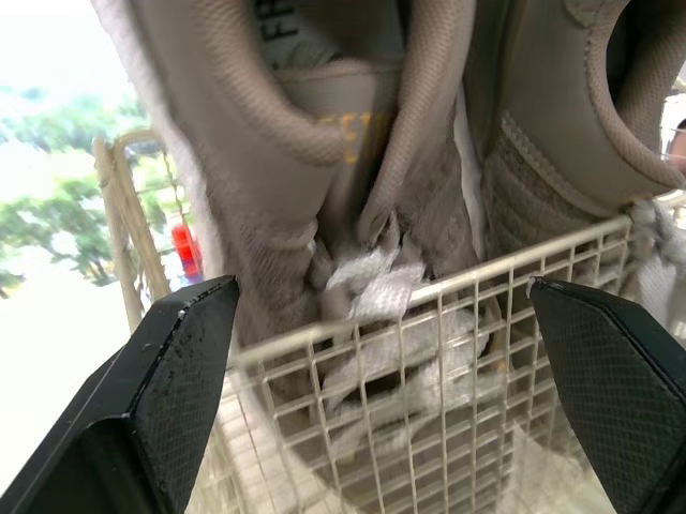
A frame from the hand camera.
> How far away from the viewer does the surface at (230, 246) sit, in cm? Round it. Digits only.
11
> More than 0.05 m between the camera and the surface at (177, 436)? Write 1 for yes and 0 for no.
1
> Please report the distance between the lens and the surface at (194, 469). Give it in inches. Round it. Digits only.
3
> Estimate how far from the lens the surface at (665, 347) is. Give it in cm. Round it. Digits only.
7
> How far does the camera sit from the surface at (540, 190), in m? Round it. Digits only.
0.15
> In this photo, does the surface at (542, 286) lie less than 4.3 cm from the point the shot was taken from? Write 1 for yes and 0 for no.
0
